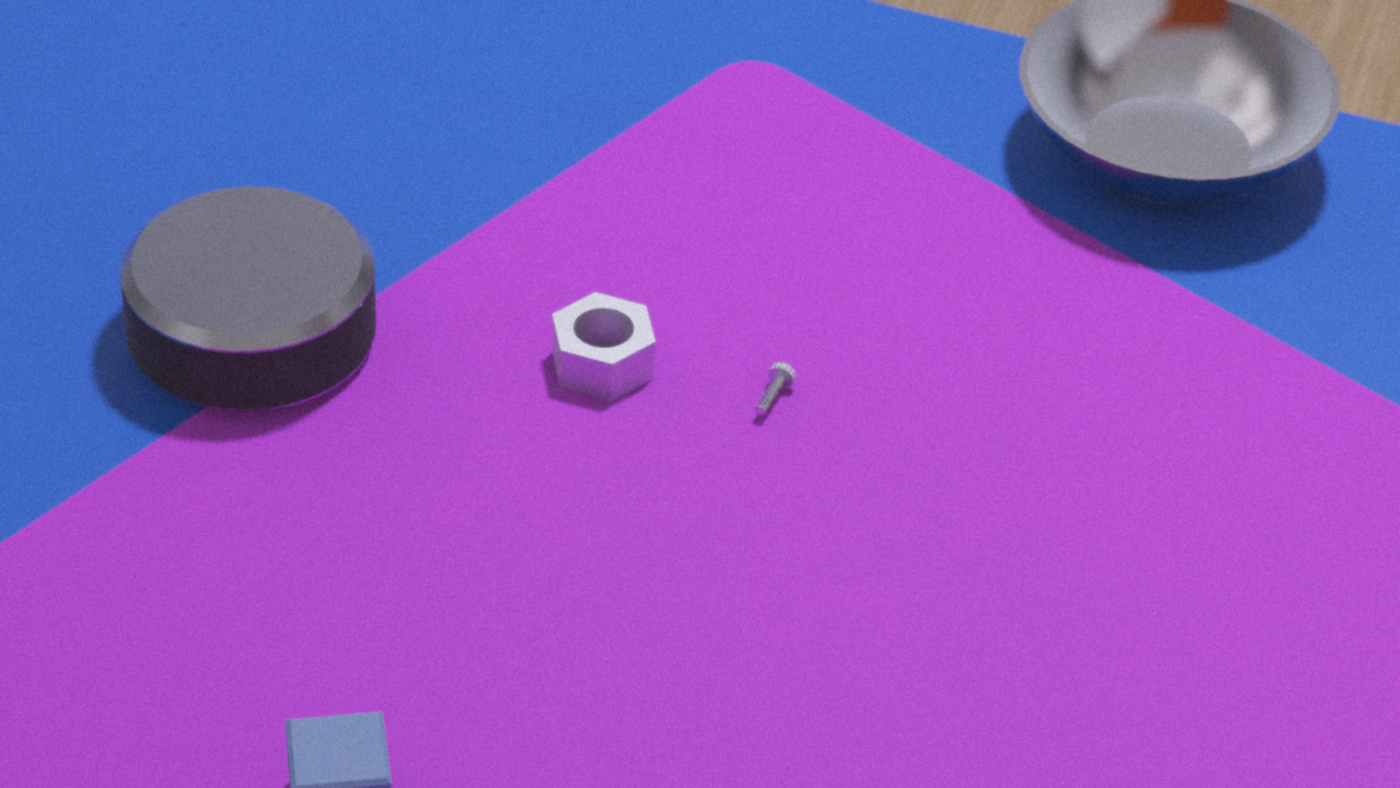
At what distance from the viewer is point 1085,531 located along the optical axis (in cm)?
113.2

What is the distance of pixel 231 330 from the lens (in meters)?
1.136

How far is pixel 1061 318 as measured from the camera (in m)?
1.211

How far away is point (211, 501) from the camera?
1.127m

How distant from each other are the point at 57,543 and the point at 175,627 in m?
0.055

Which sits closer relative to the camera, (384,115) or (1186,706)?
(1186,706)

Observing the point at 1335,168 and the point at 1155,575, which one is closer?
the point at 1155,575

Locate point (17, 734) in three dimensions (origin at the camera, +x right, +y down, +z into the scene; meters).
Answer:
(-0.206, 0.103, 1.048)

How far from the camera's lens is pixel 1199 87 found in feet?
4.275

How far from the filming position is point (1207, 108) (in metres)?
1.299

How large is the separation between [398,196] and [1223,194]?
0.295 metres

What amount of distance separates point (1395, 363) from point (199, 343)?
410 mm

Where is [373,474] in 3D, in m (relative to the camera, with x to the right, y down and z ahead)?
(-0.107, 0.026, 1.139)

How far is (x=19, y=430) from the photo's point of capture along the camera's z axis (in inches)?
45.22

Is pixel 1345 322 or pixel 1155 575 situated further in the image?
pixel 1345 322

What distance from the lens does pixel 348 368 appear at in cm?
116.5

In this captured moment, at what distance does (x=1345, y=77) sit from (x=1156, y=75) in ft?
4.286
